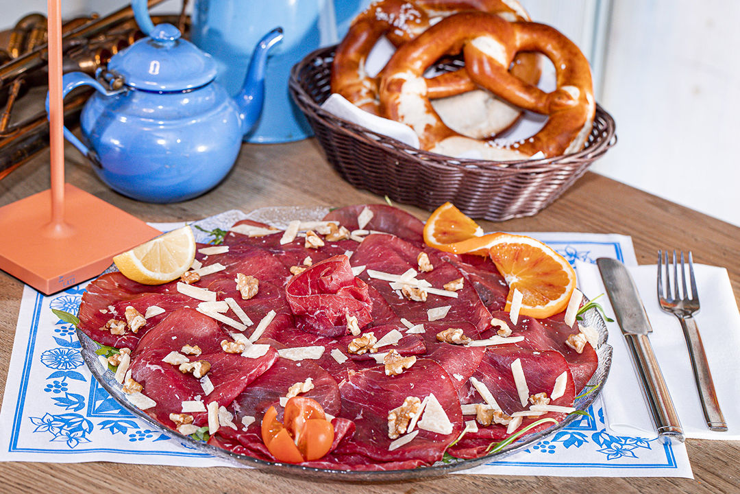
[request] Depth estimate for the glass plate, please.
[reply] 0.563 metres
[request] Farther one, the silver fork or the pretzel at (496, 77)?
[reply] the pretzel
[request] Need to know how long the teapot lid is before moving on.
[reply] 0.076 metres
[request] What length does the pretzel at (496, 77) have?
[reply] 0.166 metres
